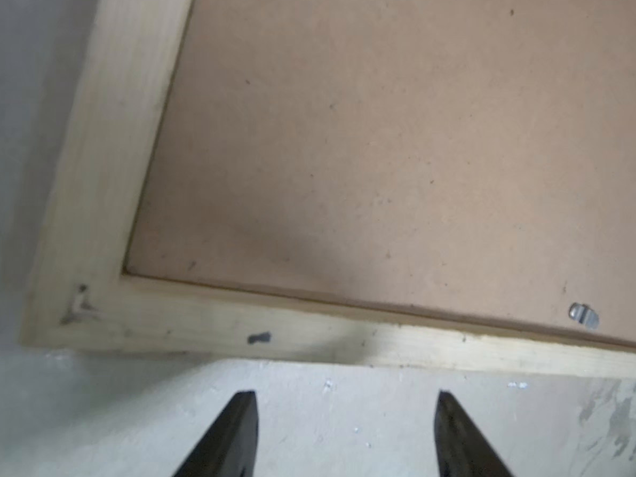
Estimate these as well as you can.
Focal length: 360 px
How far away from the viewer does the point at (545, 447) sit? (Unit: centimetres)

20.5 centimetres

Find the distance between the point at (220, 381) and the brown backing board @ (433, 120). (Unit: centimetres)

10.3 centimetres

distance from the point at (205, 113) to the point at (545, 447)? (Unit: centimetres)

24.2 centimetres

In this picture, how far from the camera is the brown backing board @ (433, 120)? (Unit: centimetres)

11.4 centimetres

What depth would a depth sensor at the camera report for the point at (220, 381)? (Unit: centimetres)

11.7 centimetres

